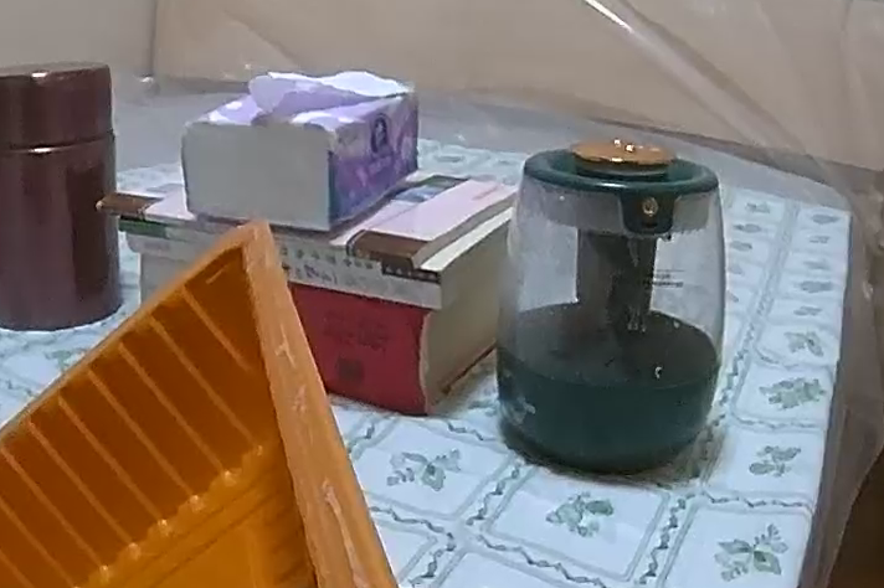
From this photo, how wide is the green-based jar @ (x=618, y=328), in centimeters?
Roughly 11.7 centimeters.
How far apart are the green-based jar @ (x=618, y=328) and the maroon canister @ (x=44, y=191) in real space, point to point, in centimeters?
~40.6 centimeters
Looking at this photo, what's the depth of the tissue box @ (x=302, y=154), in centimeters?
It's about 49.3 centimeters away.
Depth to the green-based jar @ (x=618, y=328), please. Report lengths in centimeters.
About 44.3 centimeters from the camera.
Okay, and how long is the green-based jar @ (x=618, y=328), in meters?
Looks like 0.168 meters.
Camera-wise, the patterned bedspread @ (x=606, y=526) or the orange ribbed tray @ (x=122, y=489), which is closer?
The orange ribbed tray is closer.
